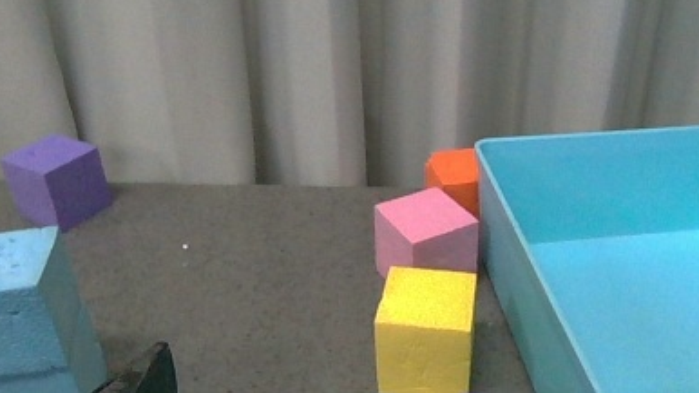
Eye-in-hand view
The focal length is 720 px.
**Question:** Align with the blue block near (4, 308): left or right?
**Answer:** Left

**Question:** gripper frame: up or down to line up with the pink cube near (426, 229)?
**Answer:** Down

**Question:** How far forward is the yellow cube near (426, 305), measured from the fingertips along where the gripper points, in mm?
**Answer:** 277 millimetres

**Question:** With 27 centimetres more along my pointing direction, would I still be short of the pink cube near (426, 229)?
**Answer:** Yes

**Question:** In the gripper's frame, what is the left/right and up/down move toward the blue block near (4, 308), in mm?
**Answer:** Left by 216 millimetres and down by 168 millimetres

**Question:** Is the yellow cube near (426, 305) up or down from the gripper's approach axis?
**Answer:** Down

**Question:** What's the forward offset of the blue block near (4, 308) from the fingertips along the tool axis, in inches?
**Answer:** 8.7 inches

